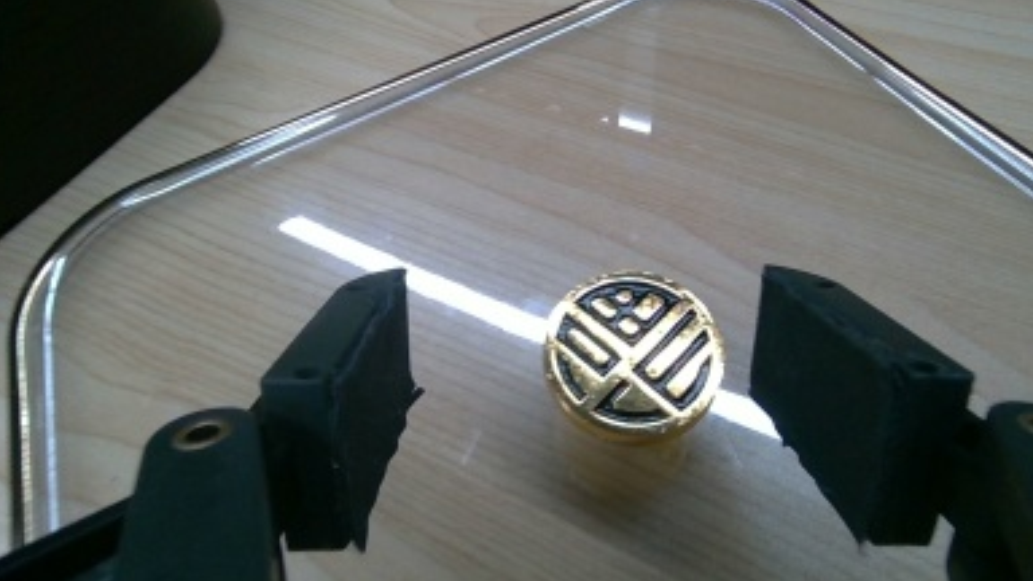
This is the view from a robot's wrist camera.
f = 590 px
1. Could you tell me whether the small round gold emblem at column 633, row 342 would fit into a gap 10 millimeters wide?
No
2. I want to know how far the small round gold emblem at column 633, row 342 is from the camera. Answer in mm. Roughly is fine.
109
